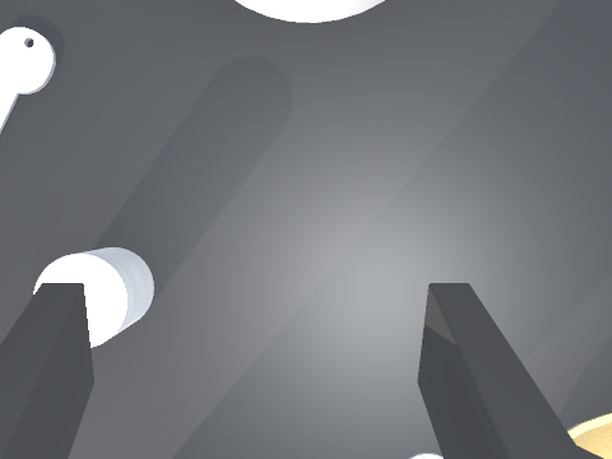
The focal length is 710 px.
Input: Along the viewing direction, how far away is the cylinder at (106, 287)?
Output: 0.244 meters
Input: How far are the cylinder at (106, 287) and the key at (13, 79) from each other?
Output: 0.104 meters
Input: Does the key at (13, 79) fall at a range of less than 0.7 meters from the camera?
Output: Yep
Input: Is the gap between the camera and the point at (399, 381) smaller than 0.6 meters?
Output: Yep
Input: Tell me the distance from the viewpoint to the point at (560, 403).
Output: 0.292 meters
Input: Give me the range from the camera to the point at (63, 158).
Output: 0.289 meters
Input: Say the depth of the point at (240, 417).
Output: 0.292 meters
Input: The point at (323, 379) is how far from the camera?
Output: 0.291 meters
